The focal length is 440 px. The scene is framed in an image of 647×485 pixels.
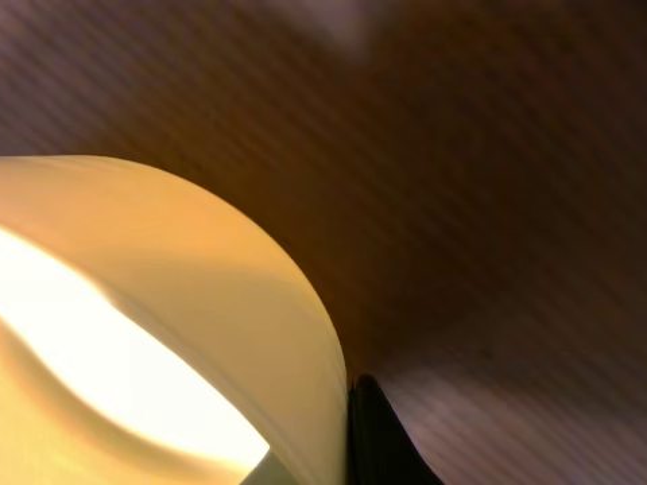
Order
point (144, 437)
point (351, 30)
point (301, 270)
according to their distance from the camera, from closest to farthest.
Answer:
point (351, 30) → point (301, 270) → point (144, 437)

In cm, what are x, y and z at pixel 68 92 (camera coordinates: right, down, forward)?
(-5.0, -2.9, 8.6)

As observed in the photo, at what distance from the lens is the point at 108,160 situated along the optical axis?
8.8 centimetres

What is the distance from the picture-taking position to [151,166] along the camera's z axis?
0.09 m

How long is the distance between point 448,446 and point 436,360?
0.03 meters

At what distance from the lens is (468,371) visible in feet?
0.31

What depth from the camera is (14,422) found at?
101 mm

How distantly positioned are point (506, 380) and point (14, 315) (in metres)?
0.11

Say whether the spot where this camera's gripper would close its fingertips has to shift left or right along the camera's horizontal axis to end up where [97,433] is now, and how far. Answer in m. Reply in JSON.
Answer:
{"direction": "left", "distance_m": 0.058}

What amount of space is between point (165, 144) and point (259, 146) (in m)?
0.02

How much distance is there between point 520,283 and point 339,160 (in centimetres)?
4.2

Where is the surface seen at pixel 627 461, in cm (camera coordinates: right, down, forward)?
(6.8, 4.9, 9.5)

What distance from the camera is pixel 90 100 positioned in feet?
0.28

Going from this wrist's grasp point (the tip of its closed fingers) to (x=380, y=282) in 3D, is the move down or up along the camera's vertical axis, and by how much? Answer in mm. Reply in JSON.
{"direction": "up", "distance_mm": 26}

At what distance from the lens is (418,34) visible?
0.223 feet

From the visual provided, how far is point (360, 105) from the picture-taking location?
2.94 inches

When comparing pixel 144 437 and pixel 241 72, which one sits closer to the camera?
pixel 241 72

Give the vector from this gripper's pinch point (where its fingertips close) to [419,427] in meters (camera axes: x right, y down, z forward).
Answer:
(0.021, 0.011, 0.010)

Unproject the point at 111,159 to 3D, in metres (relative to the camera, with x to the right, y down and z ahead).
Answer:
(-0.043, -0.017, 0.089)

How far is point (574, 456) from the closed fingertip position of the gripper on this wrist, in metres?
0.06

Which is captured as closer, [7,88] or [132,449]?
[7,88]

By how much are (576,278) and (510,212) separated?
0.060 ft

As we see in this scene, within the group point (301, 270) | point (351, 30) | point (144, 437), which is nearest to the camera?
point (351, 30)

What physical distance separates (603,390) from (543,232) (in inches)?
1.55

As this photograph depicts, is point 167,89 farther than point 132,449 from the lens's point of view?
No

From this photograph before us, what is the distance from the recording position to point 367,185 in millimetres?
81

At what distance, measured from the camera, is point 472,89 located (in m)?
0.07
